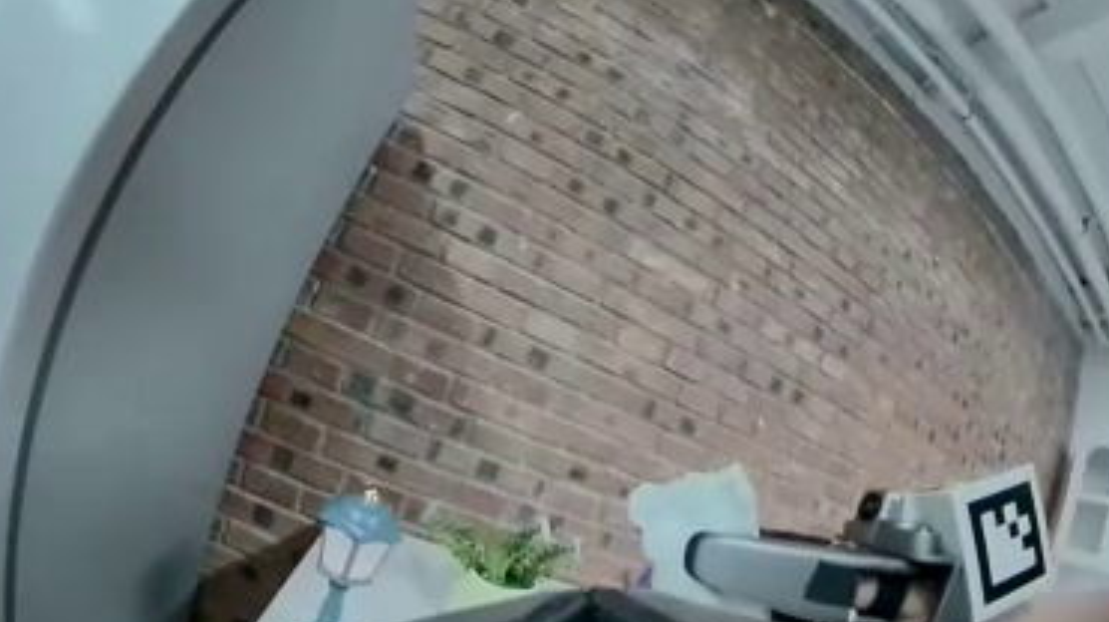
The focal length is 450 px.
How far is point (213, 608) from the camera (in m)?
0.657
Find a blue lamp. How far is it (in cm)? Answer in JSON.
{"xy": [357, 527], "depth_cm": 34.4}
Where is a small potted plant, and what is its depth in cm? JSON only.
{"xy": [503, 566], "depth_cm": 57.8}
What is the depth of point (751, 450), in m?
1.005
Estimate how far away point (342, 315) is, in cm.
73.0
